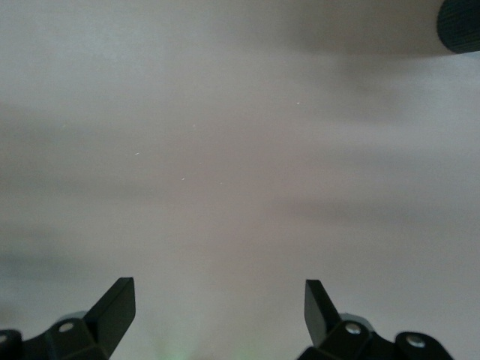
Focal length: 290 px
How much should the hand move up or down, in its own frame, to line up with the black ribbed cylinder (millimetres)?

up by 247

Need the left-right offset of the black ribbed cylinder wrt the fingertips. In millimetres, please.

right by 293

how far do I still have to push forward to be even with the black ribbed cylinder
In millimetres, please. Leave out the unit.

235

